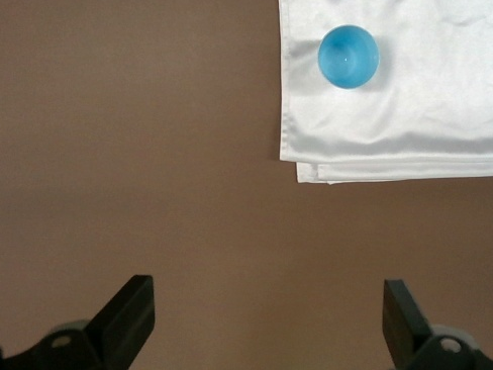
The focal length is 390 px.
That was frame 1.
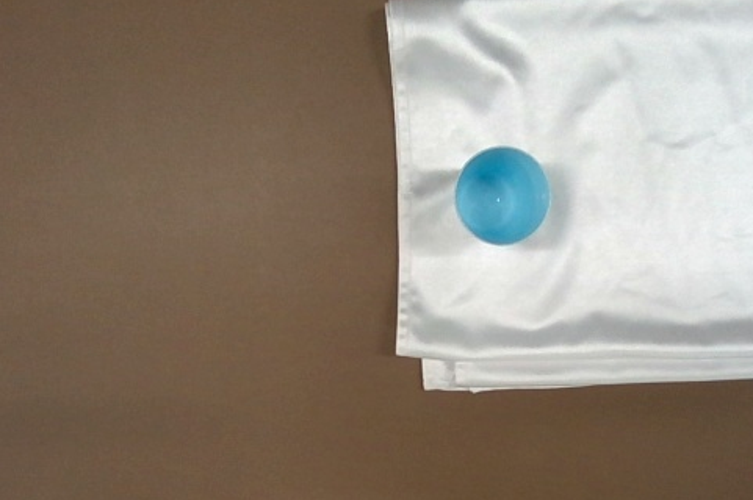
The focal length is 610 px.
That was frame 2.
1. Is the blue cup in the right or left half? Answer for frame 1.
right
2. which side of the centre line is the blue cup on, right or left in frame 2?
right
